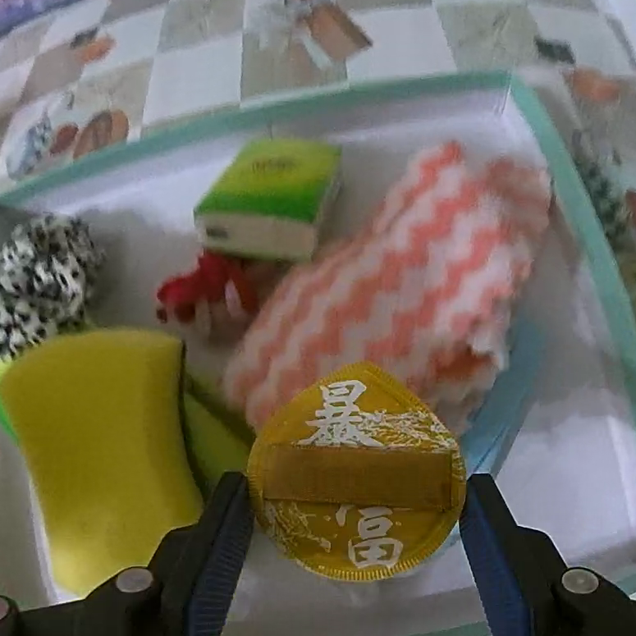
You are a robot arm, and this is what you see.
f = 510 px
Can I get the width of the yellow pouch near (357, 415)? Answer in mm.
47 millimetres

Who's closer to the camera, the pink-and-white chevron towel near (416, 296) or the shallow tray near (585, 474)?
the pink-and-white chevron towel

